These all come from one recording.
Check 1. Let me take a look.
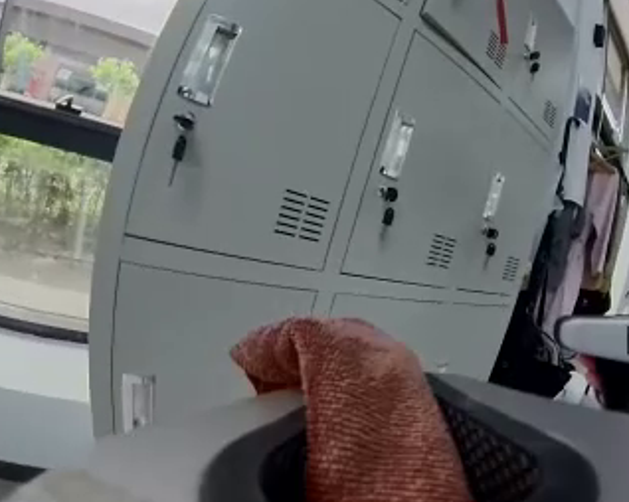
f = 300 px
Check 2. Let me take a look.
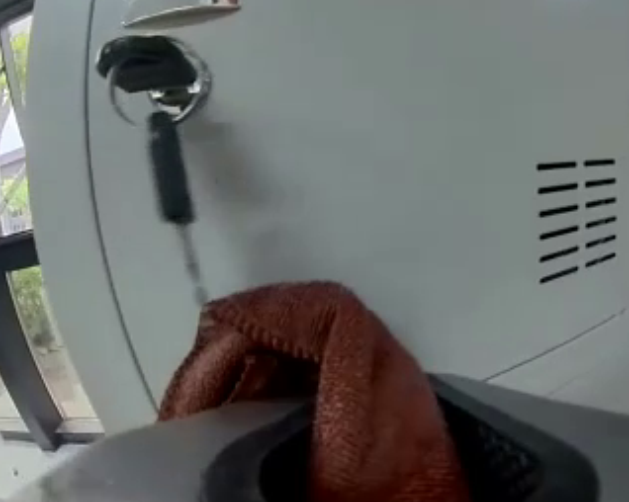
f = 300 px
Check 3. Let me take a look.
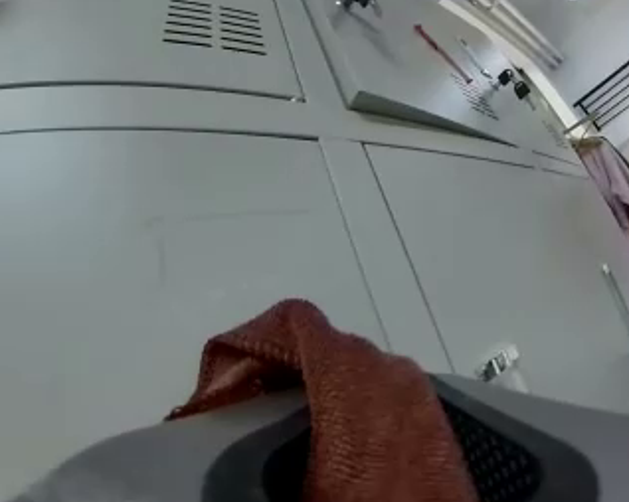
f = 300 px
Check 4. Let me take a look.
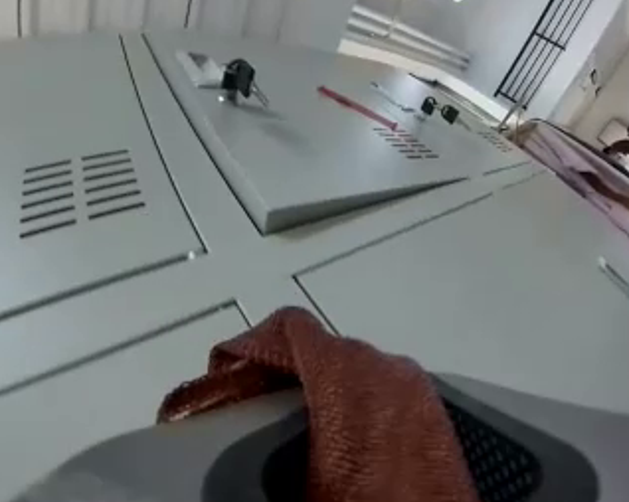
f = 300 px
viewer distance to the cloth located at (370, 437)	67 millimetres.
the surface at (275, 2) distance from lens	1243 millimetres.
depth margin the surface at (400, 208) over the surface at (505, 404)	135 millimetres.
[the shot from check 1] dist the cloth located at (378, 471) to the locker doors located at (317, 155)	385 millimetres.
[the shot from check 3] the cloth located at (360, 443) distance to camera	70 millimetres.
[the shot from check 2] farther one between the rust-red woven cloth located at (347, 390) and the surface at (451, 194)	The surface at (451, 194).
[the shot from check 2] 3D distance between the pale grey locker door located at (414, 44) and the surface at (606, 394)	271 millimetres.
